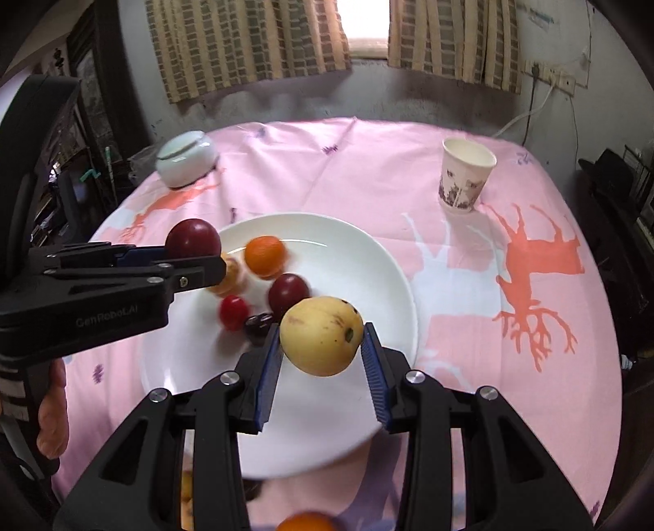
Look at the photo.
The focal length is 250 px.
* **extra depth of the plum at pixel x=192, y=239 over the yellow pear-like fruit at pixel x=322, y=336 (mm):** 49
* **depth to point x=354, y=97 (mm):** 833
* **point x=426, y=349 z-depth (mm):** 193
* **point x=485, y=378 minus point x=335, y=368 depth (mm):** 65
